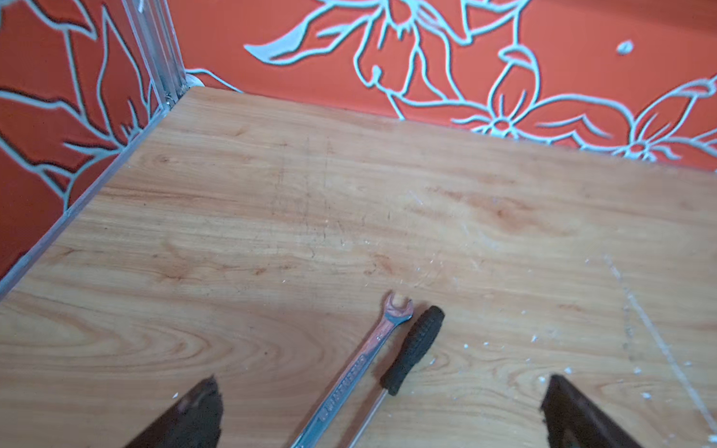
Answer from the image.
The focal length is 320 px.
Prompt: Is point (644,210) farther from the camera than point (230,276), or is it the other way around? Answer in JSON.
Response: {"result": "point (644,210)"}

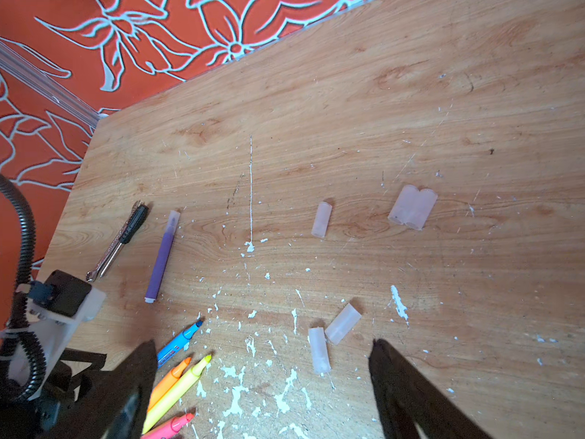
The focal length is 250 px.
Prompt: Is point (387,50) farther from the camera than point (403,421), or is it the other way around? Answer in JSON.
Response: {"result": "point (387,50)"}

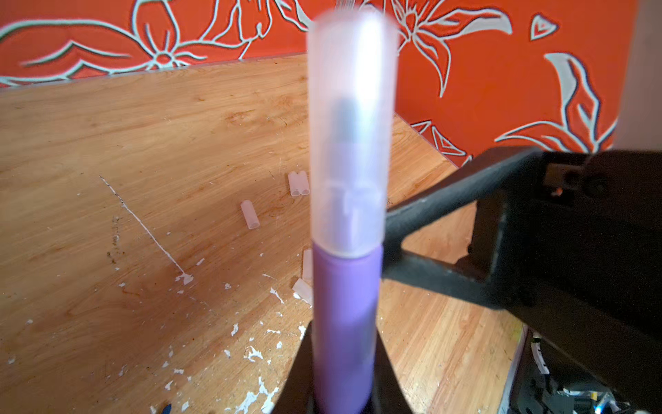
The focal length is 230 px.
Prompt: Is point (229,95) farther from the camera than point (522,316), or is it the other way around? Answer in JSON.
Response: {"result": "point (229,95)"}

